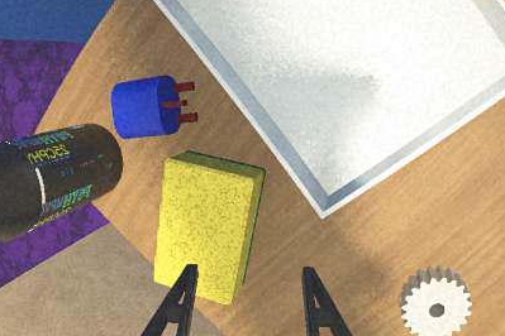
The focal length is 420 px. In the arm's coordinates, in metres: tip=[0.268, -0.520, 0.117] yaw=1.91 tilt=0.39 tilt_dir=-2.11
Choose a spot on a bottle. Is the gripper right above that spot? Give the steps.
Bottle: pixel (22, 185)
Where the gripper would land: (300, 190)
Gap right in the picture ≈ -0.141 m
Gap up in the picture ≈ 0.020 m
Picture right, in the arm's axes = (cos(yaw), sin(yaw)) = (cos(1.91), sin(1.91)) = (-0.333, 0.943)
Picture up, in the arm's axes = (-sin(yaw), cos(yaw)) = (-0.943, -0.333)
Move = gap right × picture right + gap up × picture up = -0.141 × (-0.333, 0.943) + 0.020 × (-0.943, -0.333) = (0.028, -0.140) m
New position = tip + move = (0.268, -0.520) + (0.028, -0.140) = (0.296, -0.660) m
Length of the move = √(0.028² + (-0.140)²) = 0.143 m
Lined up (within 0.02 m)? 0.143 ≥ 0.02, so no
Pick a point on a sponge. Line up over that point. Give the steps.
Sponge: pixel (208, 222)
Where the gripper would land: (300, 190)
Gap right in the picture ≈ -0.055 m
Gap up in the picture ≈ -0.018 m
Picture right, in the arm's axes = (cos(yaw), sin(yaw)) = (cos(1.91), sin(1.91)) = (-0.333, 0.943)
Picture up, in the arm's axes = (-sin(yaw), cos(yaw)) = (-0.943, -0.333)
Move = gap right × picture right + gap up × picture up = -0.055 × (-0.333, 0.943) + (-0.018) × (-0.943, -0.333) = (0.035, -0.046) m
New position = tip + move = (0.268, -0.520) + (0.035, -0.046) = (0.303, -0.566) m
Length of the move = √(0.035² + (-0.046)²) = 0.058 m
Already lined up (within 0.02 m)? 0.058 ≥ 0.02, so no
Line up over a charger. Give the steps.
Charger: pixel (149, 106)
Where the gripper would land: (300, 190)
Gap right in the picture ≈ -0.095 m
Gap up in the picture ≈ 0.057 m
Picture right, in the arm's axes = (cos(yaw), sin(yaw)) = (cos(1.91), sin(1.91)) = (-0.333, 0.943)
Picture up, in the arm's axes = (-sin(yaw), cos(yaw)) = (-0.943, -0.333)
Move = gap right × picture right + gap up × picture up = -0.095 × (-0.333, 0.943) + 0.057 × (-0.943, -0.333) = (-0.022, -0.109) m
New position = tip + move = (0.268, -0.520) + (-0.022, -0.109) = (0.246, -0.629) m
Length of the move = √((-0.022)² + (-0.109)²) = 0.111 m
Already lined up (within 0.02 m)? 0.111 ≥ 0.02, so no
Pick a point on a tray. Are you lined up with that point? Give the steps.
Tray: pixel (346, 37)
Where the gripper would land: (300, 190)
Gap right in the picture ≈ 0.026 m
Gap up in the picture ≈ 0.106 m
Picture right, in the arm's axes = (cos(yaw), sin(yaw)) = (cos(1.91), sin(1.91)) = (-0.333, 0.943)
Picture up, in the arm's axes = (-sin(yaw), cos(yaw)) = (-0.943, -0.333)
Move = gap right × picture right + gap up × picture up = 0.026 × (-0.333, 0.943) + 0.106 × (-0.943, -0.333) = (-0.109, -0.011) m
New position = tip + move = (0.268, -0.520) + (-0.109, -0.011) = (0.159, -0.531) m
Length of the move = √((-0.109)² + (-0.011)²) = 0.110 m
Lined up (within 0.02 m)? 0.110 ≥ 0.02, so no
